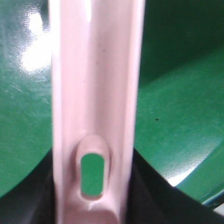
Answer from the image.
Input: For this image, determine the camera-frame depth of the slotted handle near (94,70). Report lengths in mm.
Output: 109 millimetres
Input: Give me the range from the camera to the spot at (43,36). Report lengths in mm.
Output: 152 millimetres
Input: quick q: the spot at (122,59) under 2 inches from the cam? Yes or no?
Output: No
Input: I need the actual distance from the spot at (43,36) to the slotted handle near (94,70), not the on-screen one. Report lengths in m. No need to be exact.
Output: 0.07 metres
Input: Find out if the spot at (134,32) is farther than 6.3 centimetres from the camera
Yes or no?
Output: Yes
